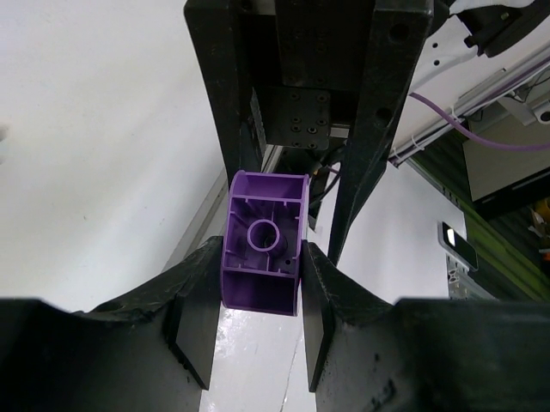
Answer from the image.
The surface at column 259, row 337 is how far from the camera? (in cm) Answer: 44.9 centimetres
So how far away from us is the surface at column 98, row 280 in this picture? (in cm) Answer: 37.3 centimetres
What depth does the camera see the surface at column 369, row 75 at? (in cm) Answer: 13.6 centimetres
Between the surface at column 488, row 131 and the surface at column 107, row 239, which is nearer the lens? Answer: the surface at column 107, row 239
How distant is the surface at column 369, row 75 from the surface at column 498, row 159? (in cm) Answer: 422.1 centimetres
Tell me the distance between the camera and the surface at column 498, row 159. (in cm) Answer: 359.9 centimetres
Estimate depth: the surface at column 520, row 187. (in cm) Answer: 327.8 centimetres
